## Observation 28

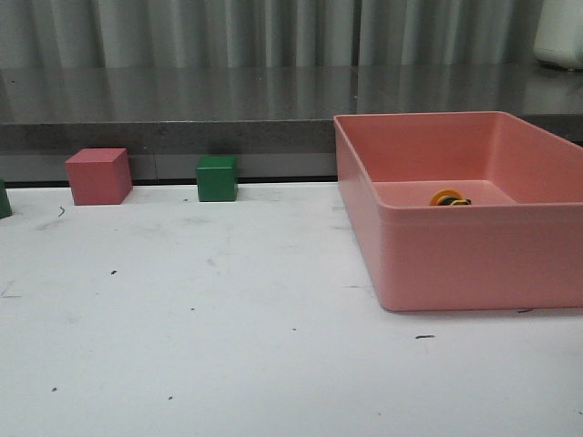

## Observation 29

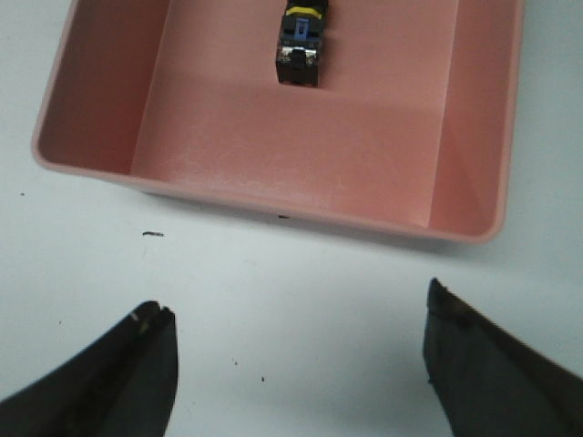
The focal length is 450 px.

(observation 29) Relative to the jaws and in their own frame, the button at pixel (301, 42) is 0.1 in right, 2.7 in up and 8.9 in forward.
